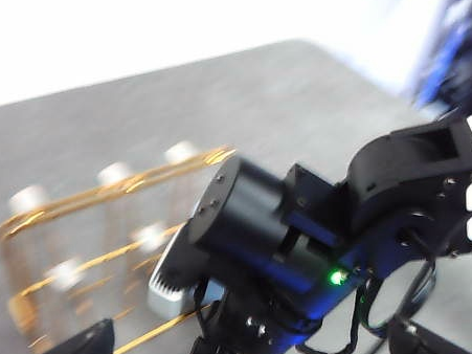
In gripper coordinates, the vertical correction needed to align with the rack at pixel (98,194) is 4.7 cm down.
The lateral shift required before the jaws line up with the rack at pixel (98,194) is 14.2 cm left.
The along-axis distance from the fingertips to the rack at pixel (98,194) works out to 31.4 cm.
